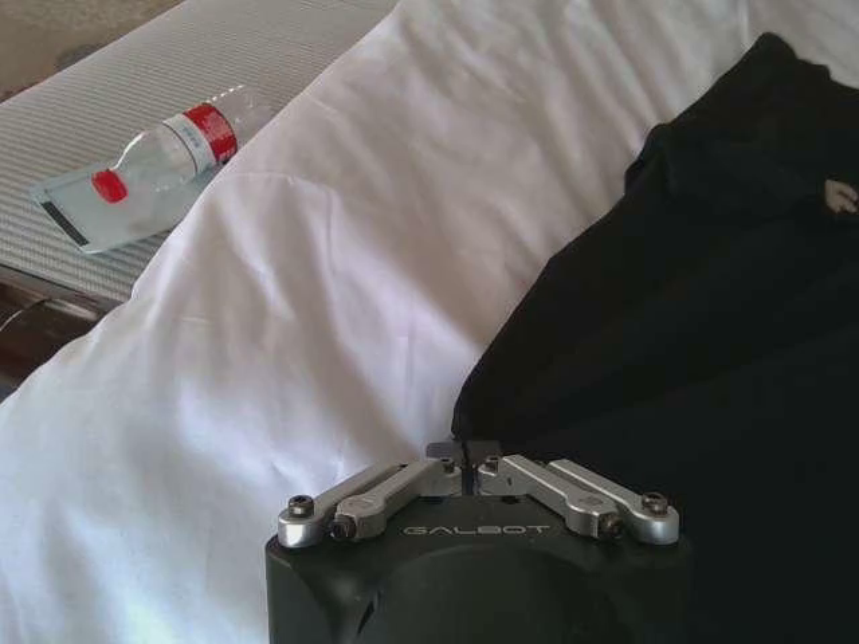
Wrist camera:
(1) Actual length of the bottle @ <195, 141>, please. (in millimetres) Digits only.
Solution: 217
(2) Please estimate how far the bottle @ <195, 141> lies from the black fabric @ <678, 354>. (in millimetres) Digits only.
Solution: 525
